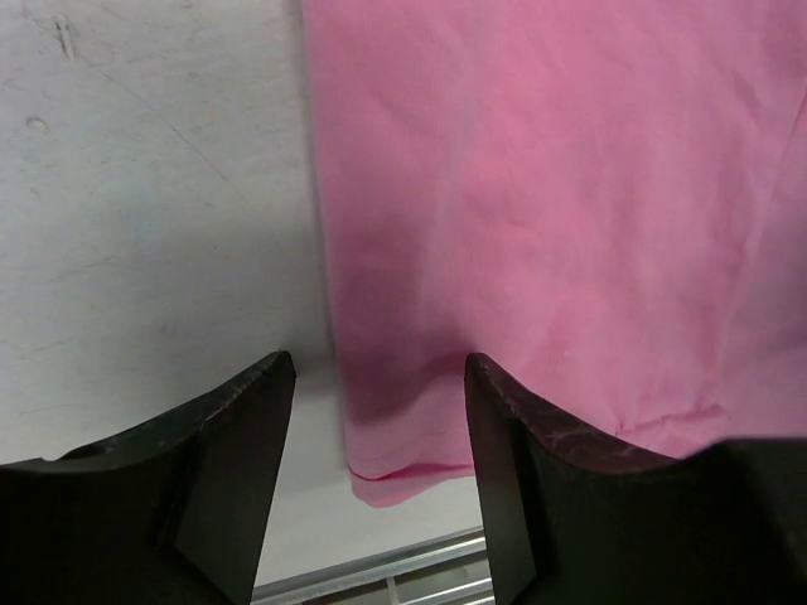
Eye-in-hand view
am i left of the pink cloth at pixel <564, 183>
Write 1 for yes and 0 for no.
1
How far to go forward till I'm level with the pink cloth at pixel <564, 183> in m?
0.032
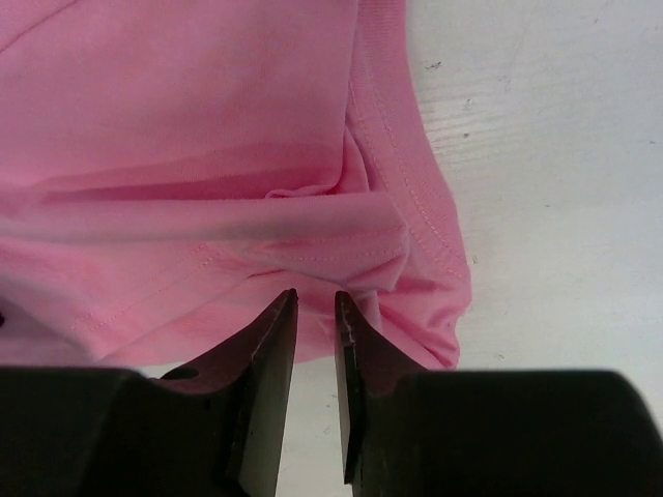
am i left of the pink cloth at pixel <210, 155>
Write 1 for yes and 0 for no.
0
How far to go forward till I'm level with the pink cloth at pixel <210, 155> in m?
0.045
